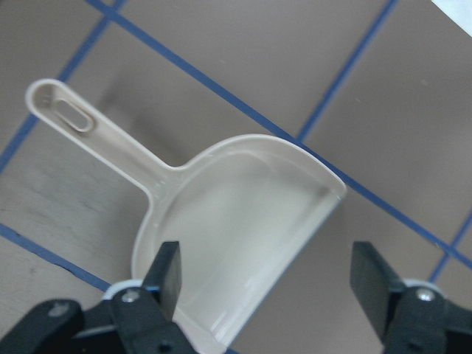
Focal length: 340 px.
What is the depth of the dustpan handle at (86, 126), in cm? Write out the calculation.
Real size ≈ 15.4 cm
Opposite edges: (31, 85), (161, 183)
Apparent size = √((161 − 31)² + (183 − 85)²) = 163 px
Depth = focal length × real size ÷ apparent size = 340 × 15.4 ÷ 163 = 32.1 cm
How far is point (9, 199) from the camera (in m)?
0.323
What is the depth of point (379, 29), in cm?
39.7
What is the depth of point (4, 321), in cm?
32.2
